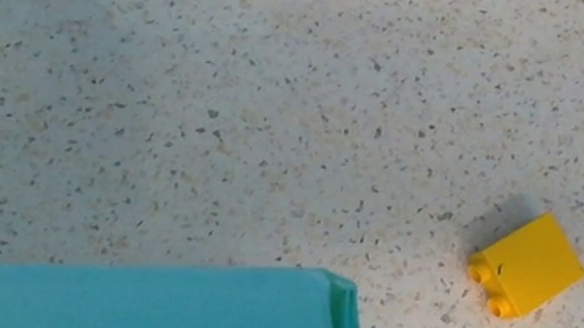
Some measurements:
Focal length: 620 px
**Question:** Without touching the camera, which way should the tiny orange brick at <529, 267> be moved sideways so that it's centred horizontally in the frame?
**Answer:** Left.

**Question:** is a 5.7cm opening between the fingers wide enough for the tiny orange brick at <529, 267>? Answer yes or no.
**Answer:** Yes.

